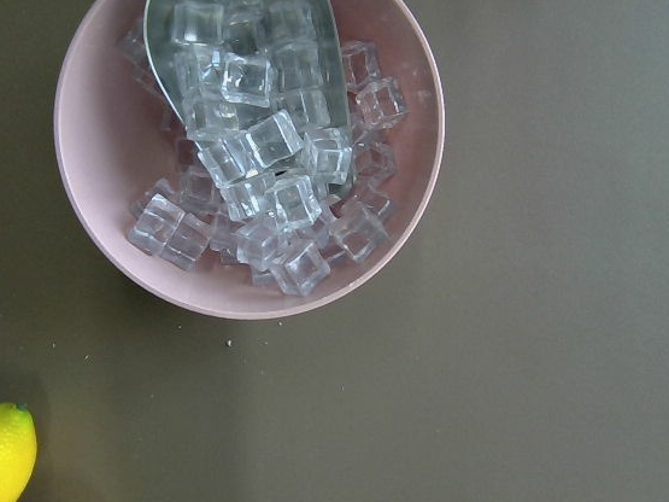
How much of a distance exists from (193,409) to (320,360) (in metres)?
0.094

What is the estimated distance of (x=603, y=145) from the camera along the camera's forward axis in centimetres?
38.6

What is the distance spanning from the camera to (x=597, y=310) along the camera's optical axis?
1.281 feet

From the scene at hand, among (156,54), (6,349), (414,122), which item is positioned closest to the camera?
(156,54)

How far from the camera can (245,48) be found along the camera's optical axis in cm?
29.4

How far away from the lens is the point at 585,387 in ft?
1.287

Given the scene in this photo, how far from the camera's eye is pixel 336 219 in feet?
1.040

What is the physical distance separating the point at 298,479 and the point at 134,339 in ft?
0.489

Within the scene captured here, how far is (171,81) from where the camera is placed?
292mm

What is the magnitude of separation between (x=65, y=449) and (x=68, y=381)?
47mm

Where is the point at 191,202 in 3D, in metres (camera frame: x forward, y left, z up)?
(0.326, 0.085, 0.029)

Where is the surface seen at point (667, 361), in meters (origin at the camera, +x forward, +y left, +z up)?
(0.393, -0.229, -0.076)

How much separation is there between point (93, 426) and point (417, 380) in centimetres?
22.7

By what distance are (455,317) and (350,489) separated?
5.48 inches

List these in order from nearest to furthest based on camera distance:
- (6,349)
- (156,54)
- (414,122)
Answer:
(156,54) < (414,122) < (6,349)

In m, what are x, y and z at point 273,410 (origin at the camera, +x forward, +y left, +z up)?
(0.387, 0.043, -0.110)

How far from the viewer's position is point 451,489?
1.289ft

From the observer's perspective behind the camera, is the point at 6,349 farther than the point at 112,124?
Yes

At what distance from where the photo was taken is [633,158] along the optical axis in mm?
387

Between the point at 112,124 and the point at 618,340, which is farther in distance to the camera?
the point at 618,340

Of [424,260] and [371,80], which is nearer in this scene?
[371,80]

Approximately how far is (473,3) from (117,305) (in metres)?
0.321

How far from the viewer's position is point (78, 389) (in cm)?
38.3
